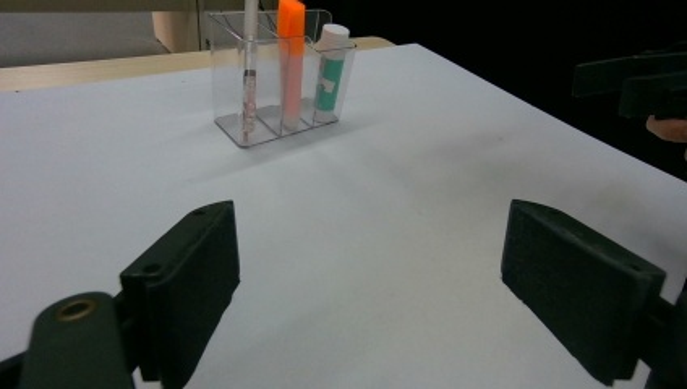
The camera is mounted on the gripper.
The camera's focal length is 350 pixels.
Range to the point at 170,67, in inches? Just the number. 18.2
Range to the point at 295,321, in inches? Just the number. 8.5
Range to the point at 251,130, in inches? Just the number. 12.6
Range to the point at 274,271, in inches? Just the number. 9.4
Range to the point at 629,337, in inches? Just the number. 2.6
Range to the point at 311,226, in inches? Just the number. 10.9
